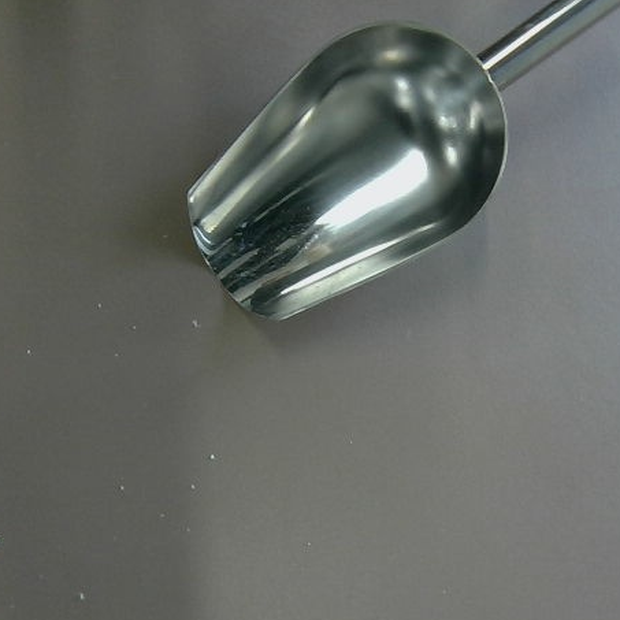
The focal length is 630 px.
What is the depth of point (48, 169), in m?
0.290
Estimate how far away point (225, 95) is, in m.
0.300
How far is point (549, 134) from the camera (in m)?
0.315
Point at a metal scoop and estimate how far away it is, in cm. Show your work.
Position in the image: (371, 158)
Opposite edges: (331, 45), (484, 199)
Size in pixels = sqrt((484 - 331)**2 + (199 - 45)**2) = 217 px
True size ~ 9.2 cm
Depth = focal length * true size / size in pixels = 630 * 9.2 / 217 = 26.7 cm
